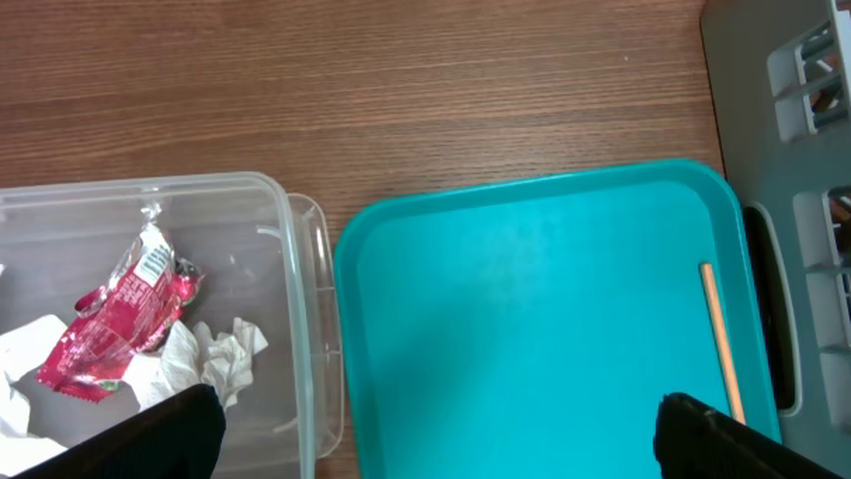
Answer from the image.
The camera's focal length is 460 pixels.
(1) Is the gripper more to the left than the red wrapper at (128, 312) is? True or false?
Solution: false
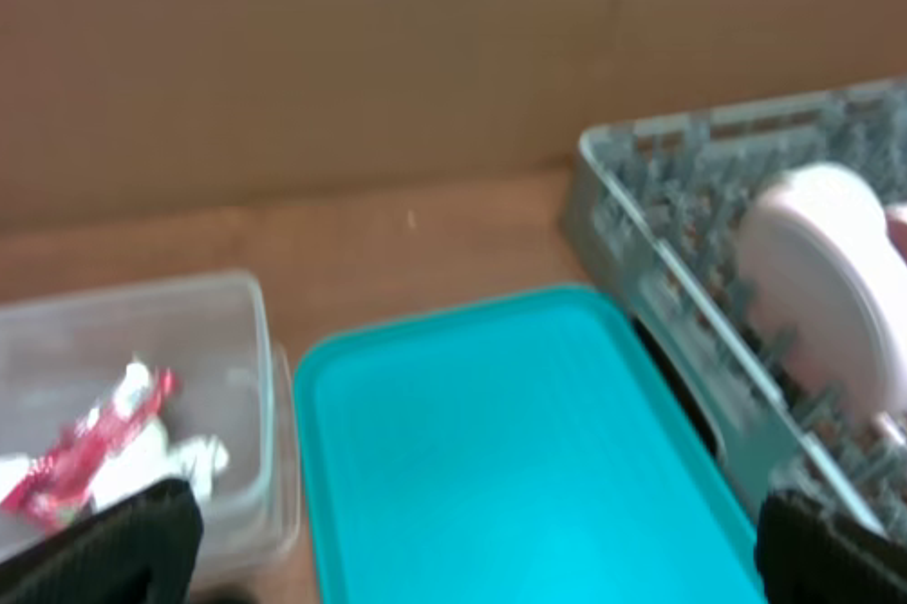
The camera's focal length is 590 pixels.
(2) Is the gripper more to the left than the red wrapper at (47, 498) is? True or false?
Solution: false
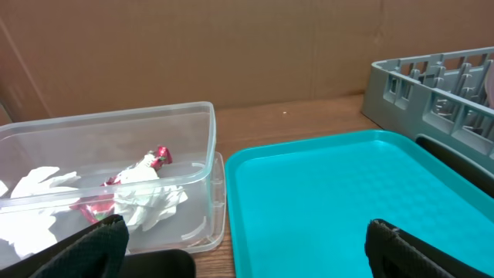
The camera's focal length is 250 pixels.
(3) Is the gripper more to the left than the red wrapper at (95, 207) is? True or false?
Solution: false
